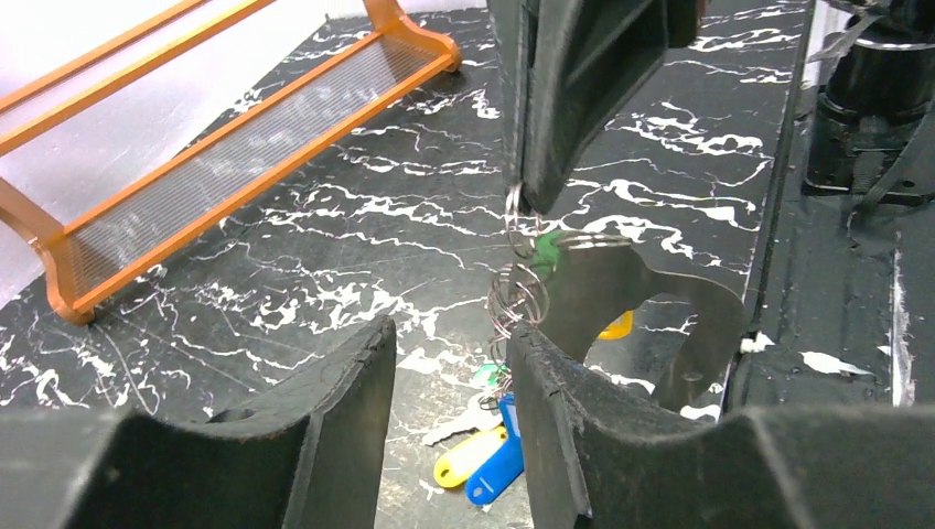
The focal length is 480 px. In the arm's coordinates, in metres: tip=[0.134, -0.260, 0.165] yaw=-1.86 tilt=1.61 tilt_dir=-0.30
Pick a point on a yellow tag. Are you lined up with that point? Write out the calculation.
Yellow tag: pixel (462, 460)
Where the gripper would land if it went straight down: (528, 482)
Gap right in the picture ≈ -0.037 m
Gap up in the picture ≈ 0.015 m
Picture right, in the arm's axes = (cos(yaw), sin(yaw)) = (cos(-1.86), sin(-1.86)) = (-0.285, -0.958)
Picture up, in the arm's axes = (-sin(yaw), cos(yaw)) = (0.958, -0.285)
Move = gap right * picture right + gap up * picture up = -0.037 * (-0.285, -0.958) + 0.015 * (0.958, -0.285) = (0.025, 0.031) m
Target = tip + move = (0.134, -0.260) + (0.025, 0.031) = (0.159, -0.229) m
Length of the move = sqrt(0.025^2 + 0.031^2) = 0.040 m
Lined up (within 0.02 m)? 0.040 >= 0.02, so no
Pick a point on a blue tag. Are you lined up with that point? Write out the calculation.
Blue tag: pixel (492, 478)
Where the gripper would land if it went straight down: (528, 482)
Gap right in the picture ≈ -0.020 m
Gap up in the picture ≈ 0.003 m
Picture right, in the arm's axes = (cos(yaw), sin(yaw)) = (cos(-1.86), sin(-1.86)) = (-0.285, -0.958)
Picture up, in the arm's axes = (-sin(yaw), cos(yaw)) = (0.958, -0.285)
Move = gap right * picture right + gap up * picture up = -0.020 * (-0.285, -0.958) + 0.003 * (0.958, -0.285) = (0.009, 0.018) m
Target = tip + move = (0.134, -0.260) + (0.009, 0.018) = (0.143, -0.242) m
Length of the move = sqrt(0.009^2 + 0.018^2) = 0.02012 m
Lined up (within 0.02 m)? 0.02012 >= 0.02, so no
